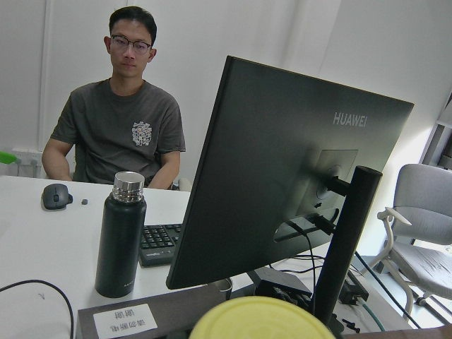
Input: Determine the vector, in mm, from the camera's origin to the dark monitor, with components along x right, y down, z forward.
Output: 79, -50, 434
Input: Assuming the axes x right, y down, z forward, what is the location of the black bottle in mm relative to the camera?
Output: -168, 63, 538
